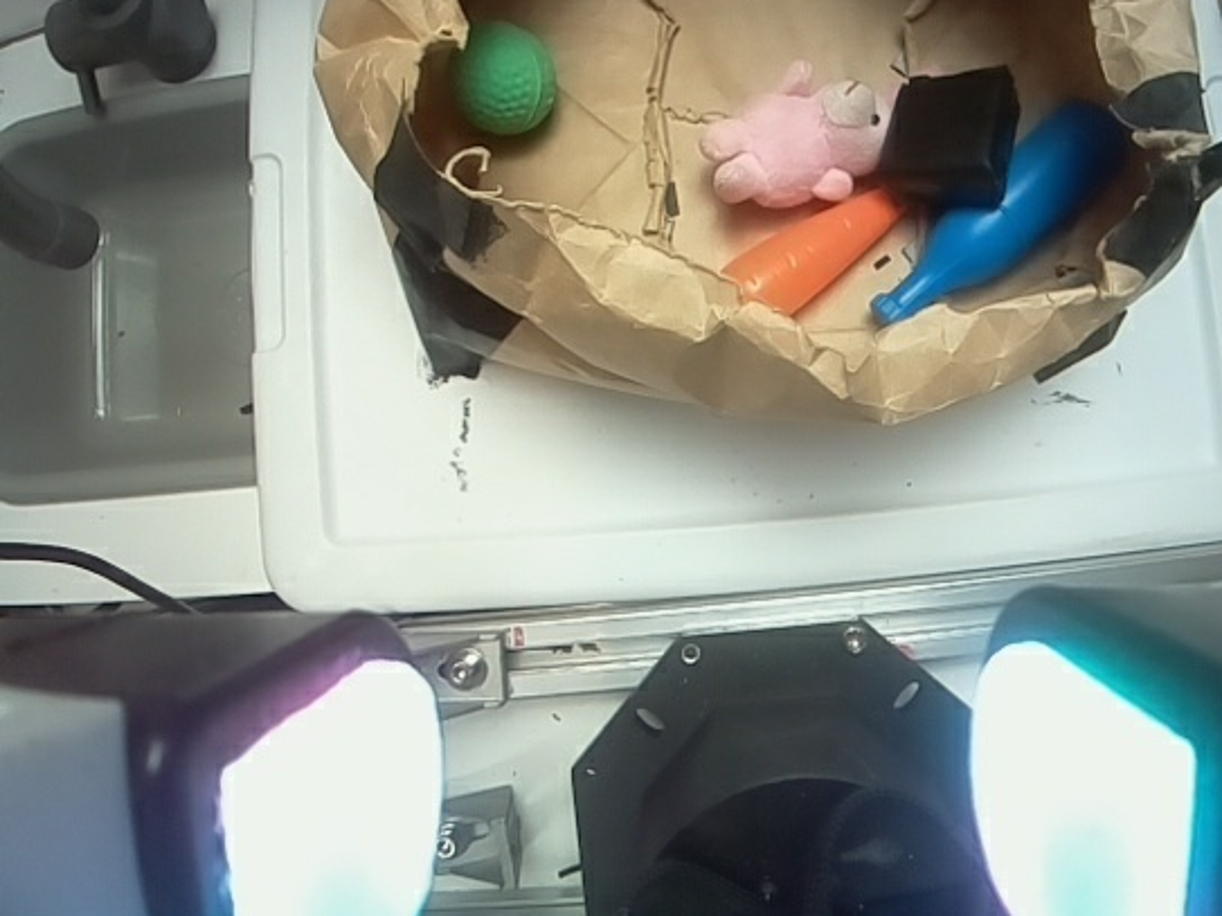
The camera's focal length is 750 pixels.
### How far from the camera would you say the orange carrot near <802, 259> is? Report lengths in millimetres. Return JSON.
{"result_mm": 278}

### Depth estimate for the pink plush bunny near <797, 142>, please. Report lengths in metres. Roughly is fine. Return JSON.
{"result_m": 0.27}

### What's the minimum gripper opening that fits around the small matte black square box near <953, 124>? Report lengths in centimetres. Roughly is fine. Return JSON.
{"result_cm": 4}

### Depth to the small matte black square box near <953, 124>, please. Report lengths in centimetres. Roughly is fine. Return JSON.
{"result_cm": 26}

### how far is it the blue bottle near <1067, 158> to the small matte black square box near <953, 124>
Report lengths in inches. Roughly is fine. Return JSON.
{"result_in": 2}

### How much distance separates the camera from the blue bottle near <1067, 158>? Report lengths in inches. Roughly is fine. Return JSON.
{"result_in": 10}

